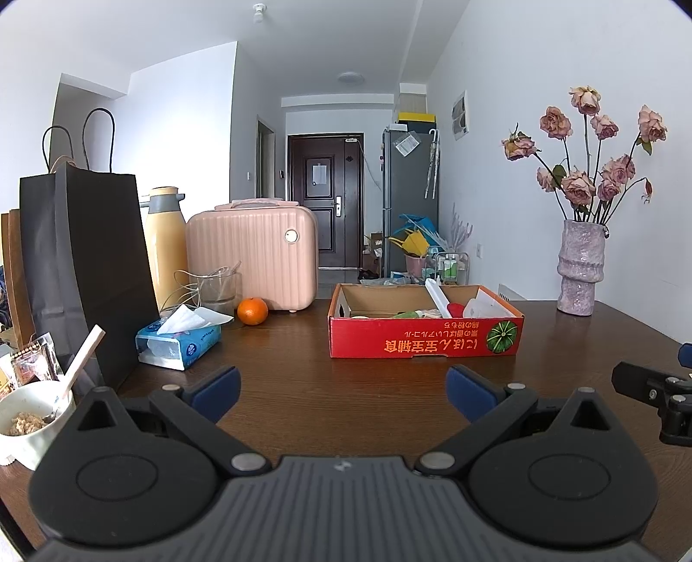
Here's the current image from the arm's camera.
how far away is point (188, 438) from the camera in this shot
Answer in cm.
6
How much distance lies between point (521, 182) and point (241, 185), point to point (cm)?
264
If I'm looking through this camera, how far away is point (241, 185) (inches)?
122
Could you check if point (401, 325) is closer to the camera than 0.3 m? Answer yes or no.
No.
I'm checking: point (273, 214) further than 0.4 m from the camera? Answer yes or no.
Yes.
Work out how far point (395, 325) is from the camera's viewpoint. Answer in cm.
49
